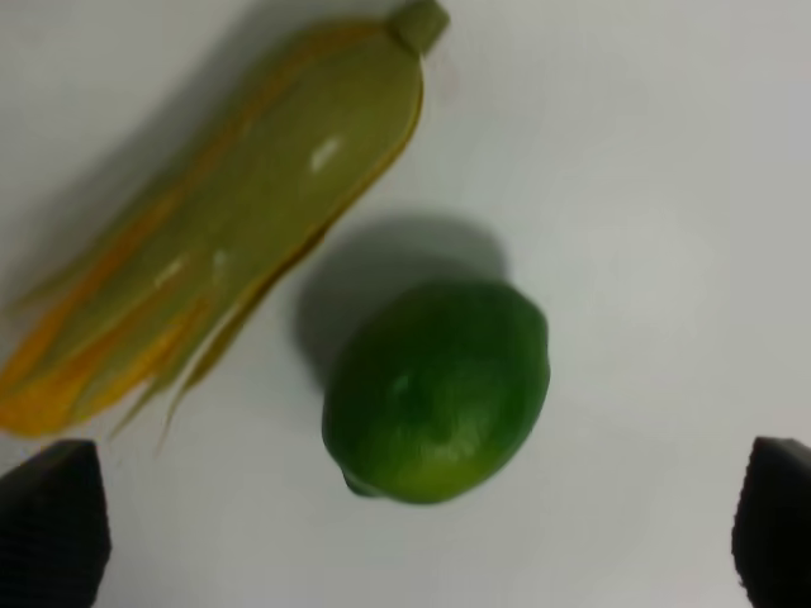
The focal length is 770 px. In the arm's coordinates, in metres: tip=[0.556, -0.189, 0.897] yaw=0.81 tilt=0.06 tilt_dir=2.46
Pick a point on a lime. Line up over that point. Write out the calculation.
Lime: at (437, 392)
Spot straight below the gripper: (403, 242)
Gap right in the picture ≈ 0.009 m
Gap up in the picture ≈ -0.030 m
Picture right, in the arm's axes = (cos(yaw), sin(yaw)) = (cos(0.81), sin(0.81)) = (0.689, 0.724)
Picture up, in the arm's axes = (-sin(yaw), cos(yaw)) = (-0.724, 0.689)
Move = gap right · picture right + gap up · picture up = 0.009 · (0.689, 0.724) + (-0.030) · (-0.724, 0.689) = (0.028, -0.014) m
New position = tip + move = (0.556, -0.189) + (0.028, -0.014) = (0.584, -0.203) m
Distance to move = √(0.028² + (-0.014)²) = 0.031 m
Lined up before moving (within 0.02 m)? 0.031 ≥ 0.02, so no
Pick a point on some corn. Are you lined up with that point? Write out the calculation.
Corn: at (229, 242)
Spot straight below the gripper: (403, 242)
Gap right in the picture ≈ -0.051 m
Gap up in the picture ≈ 0.011 m
Picture right, in the arm's axes = (cos(yaw), sin(yaw)) = (cos(0.81), sin(0.81)) = (0.689, 0.724)
Picture up, in the arm's axes = (-sin(yaw), cos(yaw)) = (-0.724, 0.689)
Move = gap right · picture right + gap up · picture up = -0.051 · (0.689, 0.724) + 0.011 · (-0.724, 0.689) = (-0.043, -0.029) m
New position = tip + move = (0.556, -0.189) + (-0.043, -0.029) = (0.513, -0.218) m
Distance to move = √((-0.043)² + (-0.029)²) = 0.052 m
Lined up (within 0.02 m)? 0.052 ≥ 0.02, so no
